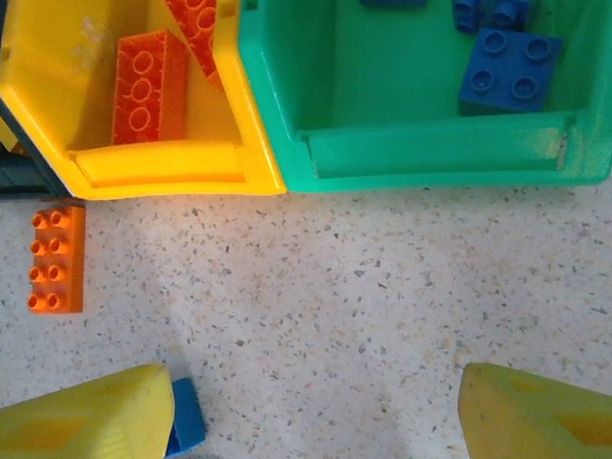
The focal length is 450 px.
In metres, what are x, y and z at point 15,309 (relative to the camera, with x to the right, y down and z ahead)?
(-0.187, 0.051, 0.290)

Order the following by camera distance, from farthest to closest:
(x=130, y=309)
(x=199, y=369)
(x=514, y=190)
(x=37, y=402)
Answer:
(x=130, y=309) → (x=199, y=369) → (x=514, y=190) → (x=37, y=402)

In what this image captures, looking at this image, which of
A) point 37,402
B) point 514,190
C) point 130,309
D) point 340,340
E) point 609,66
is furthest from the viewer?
point 130,309

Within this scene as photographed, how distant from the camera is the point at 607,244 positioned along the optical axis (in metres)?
0.18

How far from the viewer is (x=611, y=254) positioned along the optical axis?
0.17 m

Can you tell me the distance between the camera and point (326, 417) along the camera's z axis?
209mm

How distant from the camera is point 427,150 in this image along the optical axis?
0.17 m

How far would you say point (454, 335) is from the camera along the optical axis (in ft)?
0.64

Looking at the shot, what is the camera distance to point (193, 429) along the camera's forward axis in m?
0.22

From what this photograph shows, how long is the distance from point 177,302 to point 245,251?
49 millimetres

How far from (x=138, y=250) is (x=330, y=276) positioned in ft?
0.38

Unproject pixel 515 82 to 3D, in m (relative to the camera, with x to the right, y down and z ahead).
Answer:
(0.081, -0.057, 0.171)

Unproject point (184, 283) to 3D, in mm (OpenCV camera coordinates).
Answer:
(-66, 29, 246)

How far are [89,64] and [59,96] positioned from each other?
2.7 cm

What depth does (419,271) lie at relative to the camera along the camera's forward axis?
0.662ft

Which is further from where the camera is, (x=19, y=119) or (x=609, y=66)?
(x=19, y=119)

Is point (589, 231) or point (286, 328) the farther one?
point (286, 328)

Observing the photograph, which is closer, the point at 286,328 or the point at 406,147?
the point at 406,147

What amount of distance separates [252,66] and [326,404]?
0.15m

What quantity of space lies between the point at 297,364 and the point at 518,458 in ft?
0.51

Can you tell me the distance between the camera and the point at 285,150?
179mm

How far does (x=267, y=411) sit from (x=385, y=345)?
0.220 feet

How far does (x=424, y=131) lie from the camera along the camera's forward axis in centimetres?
16.2
